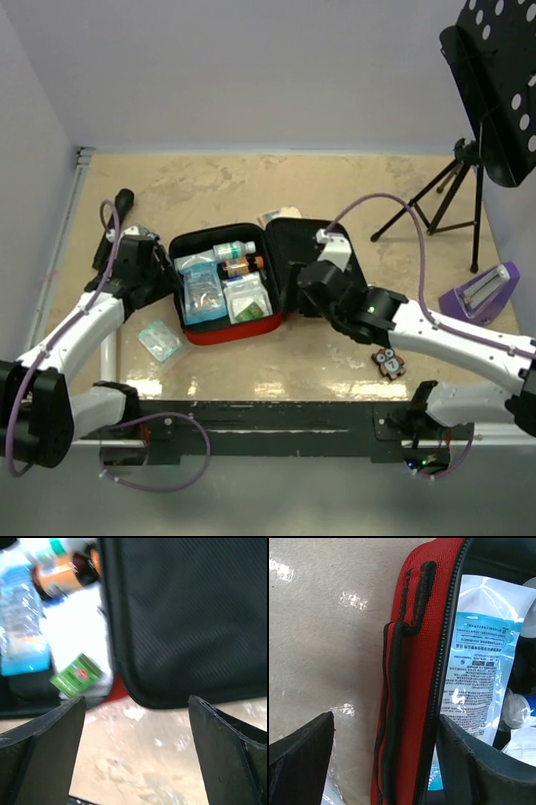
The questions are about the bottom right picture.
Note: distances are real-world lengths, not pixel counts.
the point at x=420, y=594 to the point at x=347, y=682 dist ... 9.2 cm
the point at x=420, y=594 camera range ... 13.8 cm
the point at x=300, y=655 behind the point at x=421, y=798 (depth) ... 4.6 cm
